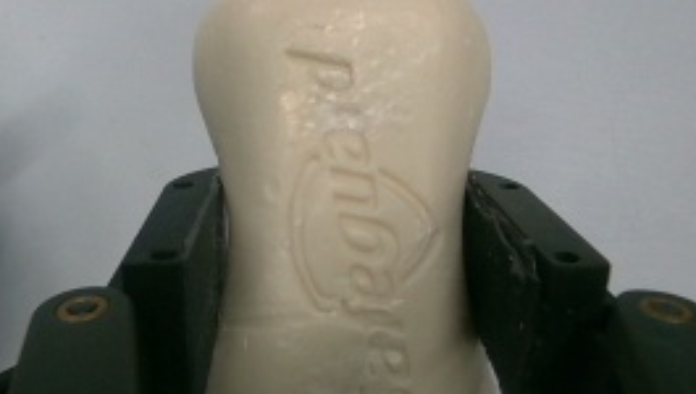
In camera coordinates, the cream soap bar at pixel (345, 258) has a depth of 78 mm.
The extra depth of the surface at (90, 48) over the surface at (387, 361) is 117 mm.
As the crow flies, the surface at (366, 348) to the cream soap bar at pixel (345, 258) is 12 mm.
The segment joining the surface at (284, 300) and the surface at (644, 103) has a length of 186 mm.
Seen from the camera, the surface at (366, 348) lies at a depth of 77 mm.
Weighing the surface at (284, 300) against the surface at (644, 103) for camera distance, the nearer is the surface at (284, 300).
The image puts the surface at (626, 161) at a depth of 208 mm.
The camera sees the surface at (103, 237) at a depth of 179 mm.
